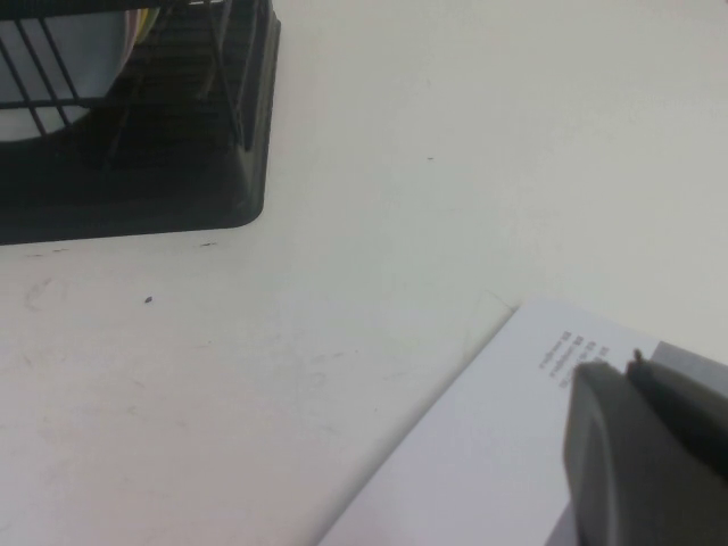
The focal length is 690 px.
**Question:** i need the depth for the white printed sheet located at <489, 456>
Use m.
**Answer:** ~0.244 m.

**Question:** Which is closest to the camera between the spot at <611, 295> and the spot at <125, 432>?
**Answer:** The spot at <125, 432>.

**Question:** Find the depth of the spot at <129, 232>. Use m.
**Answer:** ~0.362 m.

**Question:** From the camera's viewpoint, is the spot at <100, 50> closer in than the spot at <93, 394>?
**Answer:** Nope.

